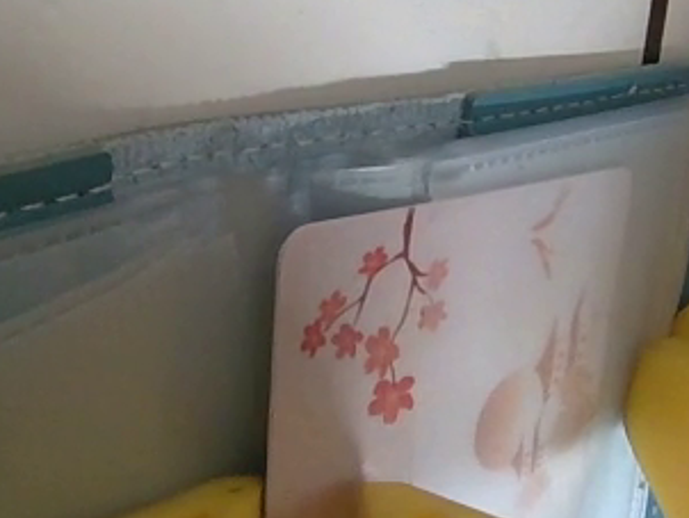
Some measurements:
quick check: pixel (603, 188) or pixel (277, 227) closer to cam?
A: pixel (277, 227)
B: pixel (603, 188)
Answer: A
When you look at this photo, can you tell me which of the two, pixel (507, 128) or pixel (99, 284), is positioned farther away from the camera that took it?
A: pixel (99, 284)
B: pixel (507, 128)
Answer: B
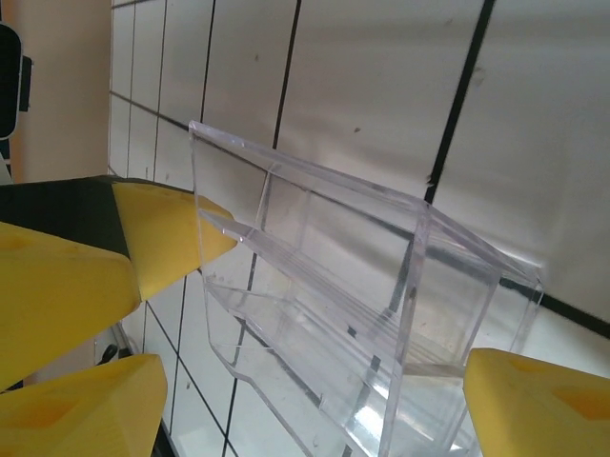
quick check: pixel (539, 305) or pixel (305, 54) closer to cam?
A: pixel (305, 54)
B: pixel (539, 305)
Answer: B
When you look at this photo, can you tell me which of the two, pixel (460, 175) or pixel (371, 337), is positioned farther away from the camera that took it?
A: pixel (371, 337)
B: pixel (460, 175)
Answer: A
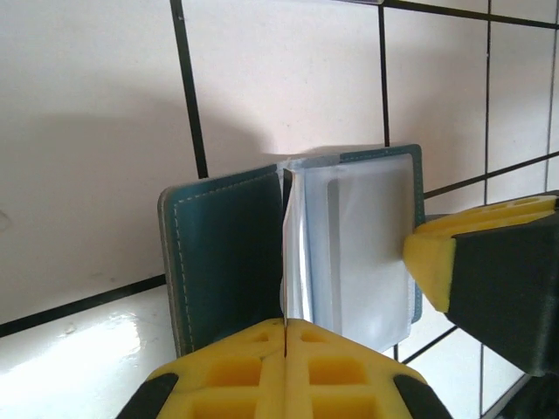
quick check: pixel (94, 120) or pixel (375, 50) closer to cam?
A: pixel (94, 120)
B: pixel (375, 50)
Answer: A
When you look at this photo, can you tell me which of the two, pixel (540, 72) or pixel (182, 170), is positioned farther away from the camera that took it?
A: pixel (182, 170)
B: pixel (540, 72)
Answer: B
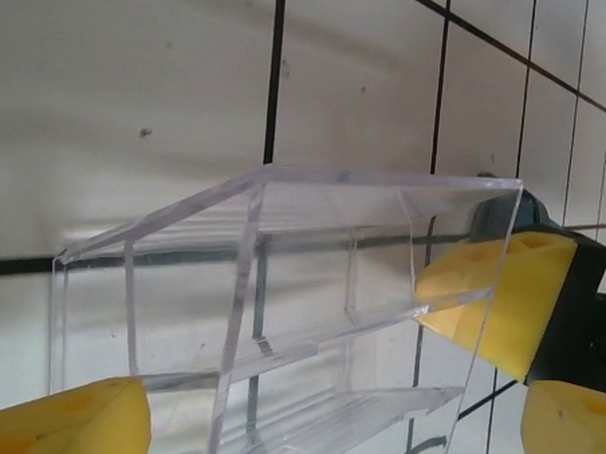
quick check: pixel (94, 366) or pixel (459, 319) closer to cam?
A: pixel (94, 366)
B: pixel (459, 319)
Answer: A
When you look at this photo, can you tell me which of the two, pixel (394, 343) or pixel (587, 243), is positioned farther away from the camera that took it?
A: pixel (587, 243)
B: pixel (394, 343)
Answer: B
